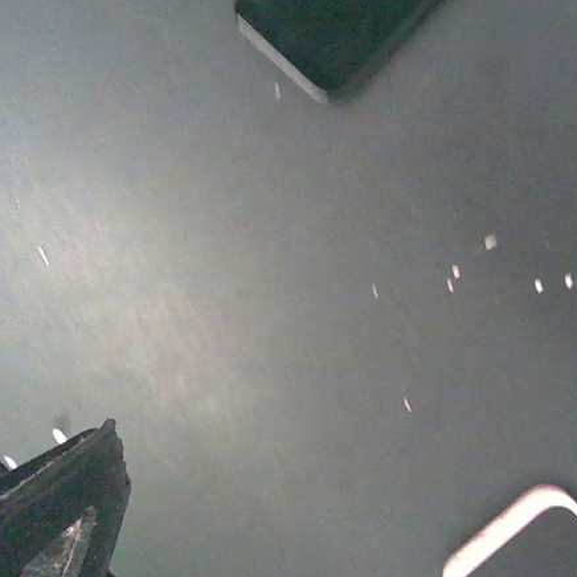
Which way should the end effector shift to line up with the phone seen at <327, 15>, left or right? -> left
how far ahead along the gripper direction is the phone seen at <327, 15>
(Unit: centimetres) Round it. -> 20 cm
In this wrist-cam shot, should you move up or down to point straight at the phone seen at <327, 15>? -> up
